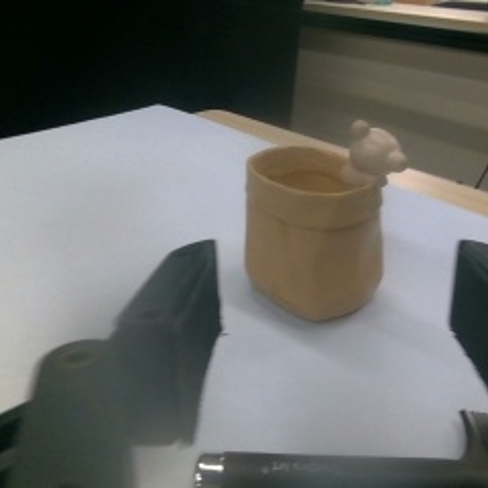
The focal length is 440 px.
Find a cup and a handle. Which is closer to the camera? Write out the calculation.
Cup: pixel (312, 238), depth ≈ 22.6 cm
Handle: pixel (344, 468), depth ≈ 16.0 cm
Comparison: 16.0 < 22.6
Closer: handle
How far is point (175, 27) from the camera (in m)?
1.063
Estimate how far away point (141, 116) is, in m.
0.562
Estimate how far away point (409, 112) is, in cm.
152.8
